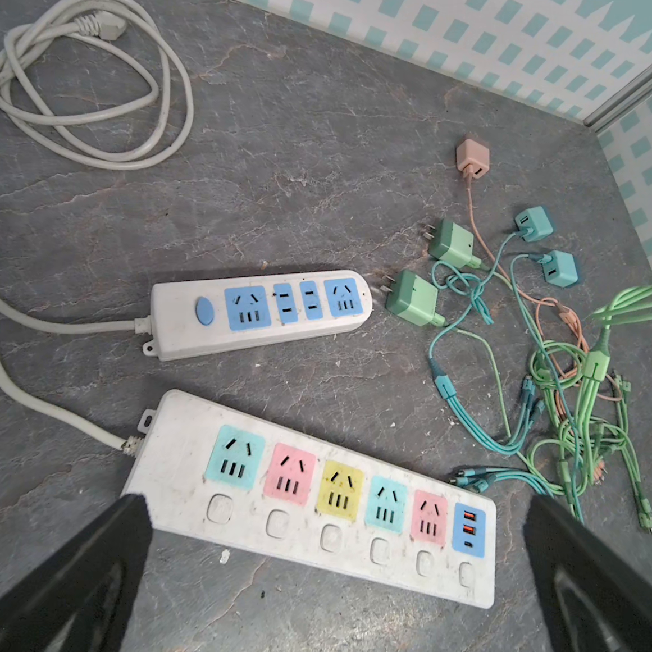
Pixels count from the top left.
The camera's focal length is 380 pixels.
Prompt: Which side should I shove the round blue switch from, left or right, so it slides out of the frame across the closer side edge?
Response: right

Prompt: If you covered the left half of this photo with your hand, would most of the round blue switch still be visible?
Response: no

